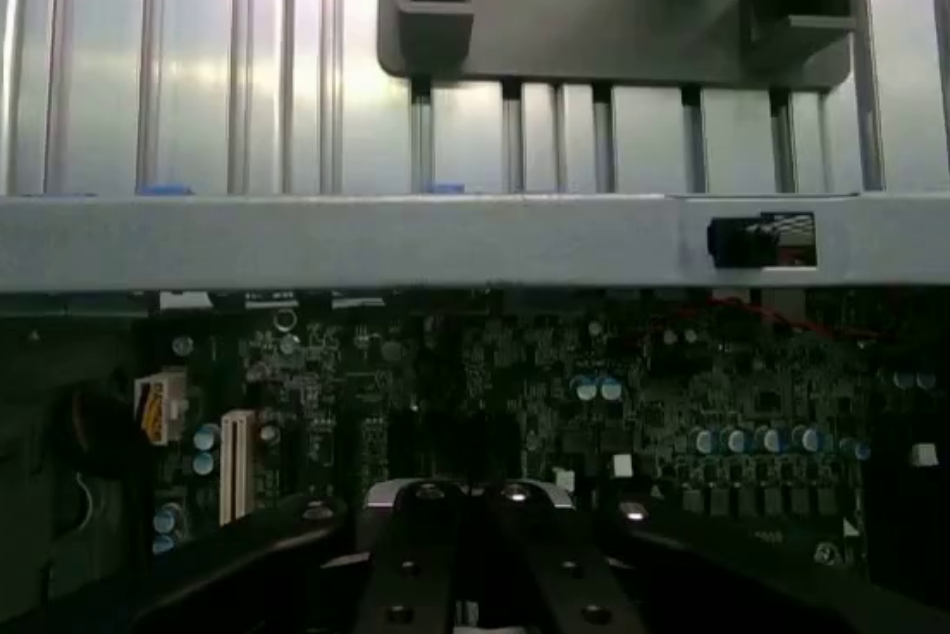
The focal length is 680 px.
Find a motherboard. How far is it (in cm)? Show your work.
Location: (737, 409)
Edge pixels: (137, 413), (877, 431)
Size in pixels = sqrt((877 - 137)^2 + (431 - 413)^2) = 740 px
Physical size ≈ 27.9 cm
Distance from the camera = focal length * physical size / size in pixels = 680 * 27.9 / 740 = 25.6 cm
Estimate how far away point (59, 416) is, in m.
0.20
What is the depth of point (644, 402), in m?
0.26
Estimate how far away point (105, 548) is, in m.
0.23
